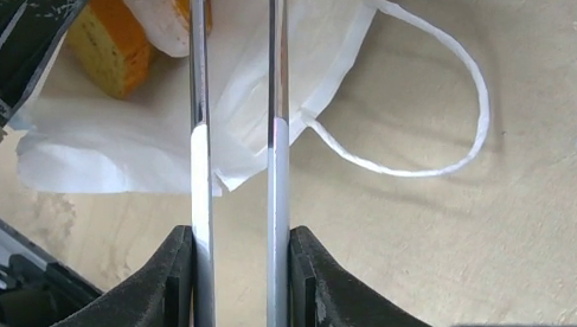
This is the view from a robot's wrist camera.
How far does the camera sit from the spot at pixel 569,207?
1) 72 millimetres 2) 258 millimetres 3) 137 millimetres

2

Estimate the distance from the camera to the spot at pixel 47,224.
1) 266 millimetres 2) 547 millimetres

2

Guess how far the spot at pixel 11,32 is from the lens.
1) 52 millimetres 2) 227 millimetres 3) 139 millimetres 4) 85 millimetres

2

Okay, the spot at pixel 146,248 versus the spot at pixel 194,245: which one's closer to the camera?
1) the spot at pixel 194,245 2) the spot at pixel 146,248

1

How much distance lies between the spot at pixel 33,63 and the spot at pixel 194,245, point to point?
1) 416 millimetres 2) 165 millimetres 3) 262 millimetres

2

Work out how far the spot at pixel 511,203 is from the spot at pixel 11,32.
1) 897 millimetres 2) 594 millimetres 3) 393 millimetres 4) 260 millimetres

4

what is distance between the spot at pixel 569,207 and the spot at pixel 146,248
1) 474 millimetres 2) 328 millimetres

2

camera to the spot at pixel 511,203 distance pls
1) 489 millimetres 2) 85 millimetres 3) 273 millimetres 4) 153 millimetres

3

